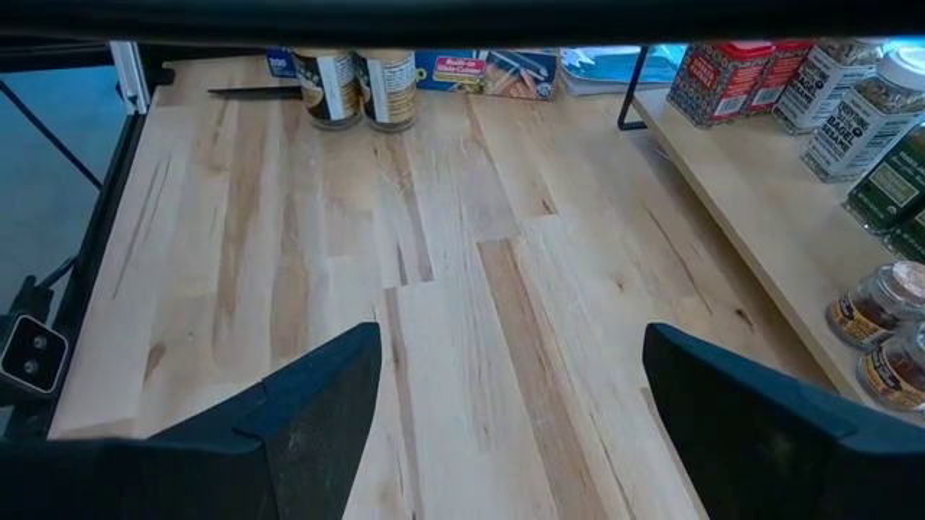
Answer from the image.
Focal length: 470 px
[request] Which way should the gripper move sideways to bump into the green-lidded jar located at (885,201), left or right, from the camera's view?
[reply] Right
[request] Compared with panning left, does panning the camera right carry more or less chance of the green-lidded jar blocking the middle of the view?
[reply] More
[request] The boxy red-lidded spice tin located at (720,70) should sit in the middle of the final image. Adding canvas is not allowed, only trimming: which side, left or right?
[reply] Left
